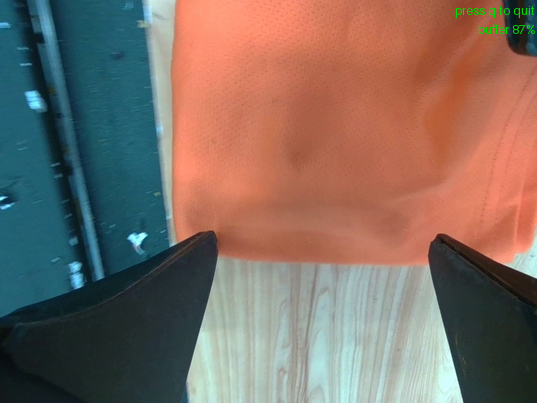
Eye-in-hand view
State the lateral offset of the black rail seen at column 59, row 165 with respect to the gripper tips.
0.104 meters to the left
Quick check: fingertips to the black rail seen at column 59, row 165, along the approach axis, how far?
0.021 meters
